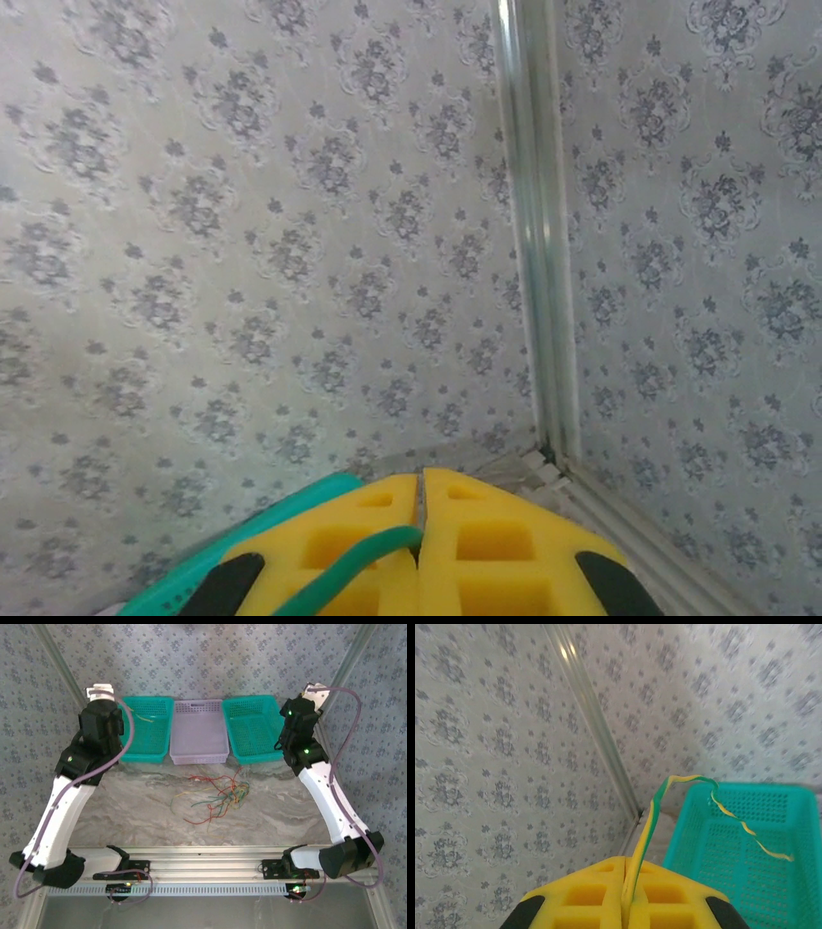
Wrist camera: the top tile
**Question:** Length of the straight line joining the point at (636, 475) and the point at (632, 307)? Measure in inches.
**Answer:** Best guess: 8.7 in.

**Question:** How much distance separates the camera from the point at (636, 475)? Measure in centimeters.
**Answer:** The camera is 57.6 cm from the point at (636, 475).

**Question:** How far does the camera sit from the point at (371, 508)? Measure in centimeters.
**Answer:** Roughly 7.7 cm.

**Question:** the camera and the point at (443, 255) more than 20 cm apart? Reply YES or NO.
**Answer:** YES.

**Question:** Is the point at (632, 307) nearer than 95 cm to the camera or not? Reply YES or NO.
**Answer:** YES.

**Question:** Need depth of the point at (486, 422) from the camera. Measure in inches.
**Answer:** Its depth is about 24.8 in.

